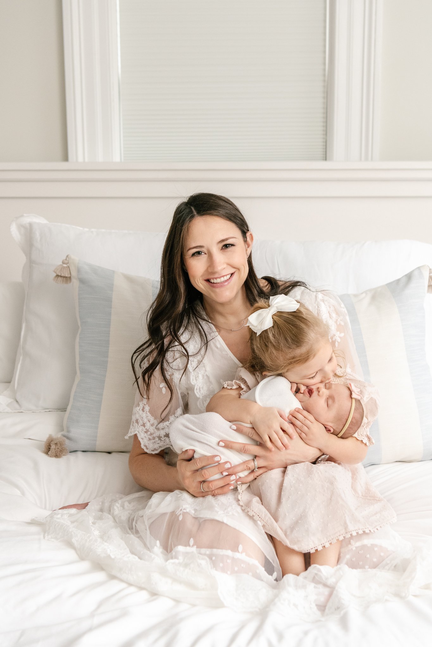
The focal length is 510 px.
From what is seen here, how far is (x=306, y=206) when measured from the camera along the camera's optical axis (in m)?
2.21

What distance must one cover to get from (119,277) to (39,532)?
807 mm

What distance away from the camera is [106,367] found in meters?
1.57

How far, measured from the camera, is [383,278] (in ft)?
5.79

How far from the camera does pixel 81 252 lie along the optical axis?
1.79m

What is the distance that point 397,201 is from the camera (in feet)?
7.16

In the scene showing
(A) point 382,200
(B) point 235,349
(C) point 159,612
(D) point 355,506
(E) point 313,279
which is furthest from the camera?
(A) point 382,200

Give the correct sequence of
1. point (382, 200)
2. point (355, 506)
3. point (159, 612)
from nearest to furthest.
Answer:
point (159, 612) < point (355, 506) < point (382, 200)

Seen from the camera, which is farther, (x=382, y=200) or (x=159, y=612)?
(x=382, y=200)

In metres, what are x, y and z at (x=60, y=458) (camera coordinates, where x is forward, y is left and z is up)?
(1.47, 0.44, -0.39)

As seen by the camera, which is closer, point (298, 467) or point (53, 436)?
point (298, 467)

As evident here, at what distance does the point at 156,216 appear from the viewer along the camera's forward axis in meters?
2.26

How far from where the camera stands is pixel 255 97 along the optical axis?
7.47ft

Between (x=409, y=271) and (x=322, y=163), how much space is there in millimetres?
667

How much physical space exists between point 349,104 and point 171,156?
807 millimetres

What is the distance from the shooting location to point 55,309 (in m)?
1.75

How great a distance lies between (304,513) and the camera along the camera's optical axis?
3.51 ft

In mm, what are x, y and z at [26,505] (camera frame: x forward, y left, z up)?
(1241, 460, -441)

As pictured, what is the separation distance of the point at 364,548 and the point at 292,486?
0.61 ft

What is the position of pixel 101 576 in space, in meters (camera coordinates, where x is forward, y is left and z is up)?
(0.96, 0.21, -0.47)

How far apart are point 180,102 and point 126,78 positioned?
265 millimetres

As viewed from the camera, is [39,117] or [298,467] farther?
[39,117]

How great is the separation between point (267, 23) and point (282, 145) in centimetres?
52
